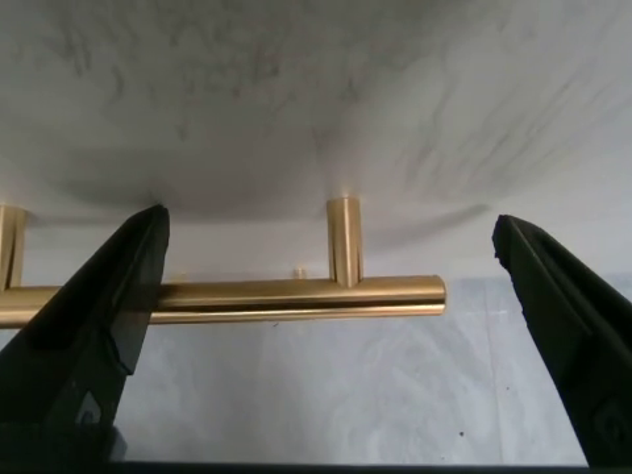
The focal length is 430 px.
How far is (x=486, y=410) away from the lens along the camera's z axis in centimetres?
53.6

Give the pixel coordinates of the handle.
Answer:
(278, 296)

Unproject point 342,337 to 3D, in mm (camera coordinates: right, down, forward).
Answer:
(33, 122, 525)

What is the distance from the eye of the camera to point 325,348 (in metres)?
0.520

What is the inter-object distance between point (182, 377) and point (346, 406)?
0.196 m

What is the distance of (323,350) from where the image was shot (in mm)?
520

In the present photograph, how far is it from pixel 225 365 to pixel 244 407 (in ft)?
0.173

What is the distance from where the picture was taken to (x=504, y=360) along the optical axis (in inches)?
21.61

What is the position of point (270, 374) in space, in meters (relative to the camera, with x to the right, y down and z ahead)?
(-0.053, 0.162, 0.508)

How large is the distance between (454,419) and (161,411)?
34.8 cm

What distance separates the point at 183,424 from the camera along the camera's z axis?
1.589 feet

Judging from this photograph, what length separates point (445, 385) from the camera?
534mm

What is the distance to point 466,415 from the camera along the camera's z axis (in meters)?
0.532

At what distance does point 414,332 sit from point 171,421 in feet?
0.996

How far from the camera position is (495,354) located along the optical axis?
1.799 feet
